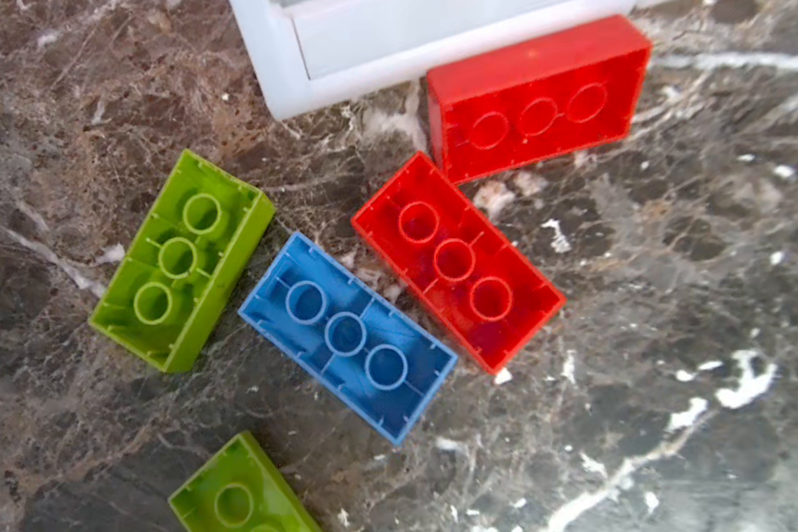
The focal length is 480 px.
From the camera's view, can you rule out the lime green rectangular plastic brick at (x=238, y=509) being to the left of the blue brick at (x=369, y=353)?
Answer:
no
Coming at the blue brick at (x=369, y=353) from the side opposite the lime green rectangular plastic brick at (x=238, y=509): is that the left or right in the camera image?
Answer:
right
